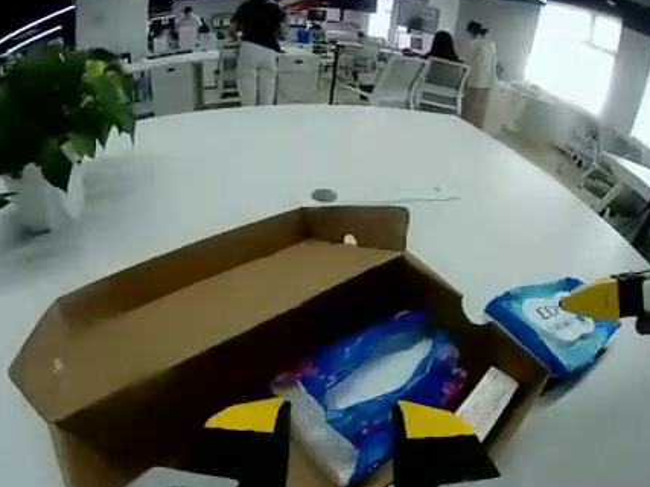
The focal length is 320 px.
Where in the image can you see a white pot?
(38, 200)

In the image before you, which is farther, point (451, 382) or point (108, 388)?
point (451, 382)

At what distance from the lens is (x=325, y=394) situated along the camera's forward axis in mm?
195

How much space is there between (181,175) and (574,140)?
167.07 inches

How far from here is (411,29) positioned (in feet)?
9.04

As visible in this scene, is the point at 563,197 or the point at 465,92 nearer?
the point at 563,197

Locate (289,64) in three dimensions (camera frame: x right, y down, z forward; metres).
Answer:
(-0.321, -1.558, 2.477)

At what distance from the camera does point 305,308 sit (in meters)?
0.21

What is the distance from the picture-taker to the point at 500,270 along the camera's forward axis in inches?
15.25

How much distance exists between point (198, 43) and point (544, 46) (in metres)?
5.00

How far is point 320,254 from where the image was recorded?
12.01 inches

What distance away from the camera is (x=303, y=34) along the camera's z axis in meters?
4.16

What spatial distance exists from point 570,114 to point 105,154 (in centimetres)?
447.3

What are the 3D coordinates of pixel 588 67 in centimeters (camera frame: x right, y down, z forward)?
(327.5, -228.5, 255.0)

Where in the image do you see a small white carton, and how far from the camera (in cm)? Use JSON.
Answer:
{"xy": [487, 401], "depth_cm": 17.7}

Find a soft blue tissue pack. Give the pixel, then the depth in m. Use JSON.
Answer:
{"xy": [376, 382], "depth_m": 0.200}

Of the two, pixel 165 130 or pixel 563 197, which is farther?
pixel 165 130

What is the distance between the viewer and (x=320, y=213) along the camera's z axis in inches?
14.07

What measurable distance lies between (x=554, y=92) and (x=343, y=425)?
4.73 m

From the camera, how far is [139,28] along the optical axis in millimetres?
3473
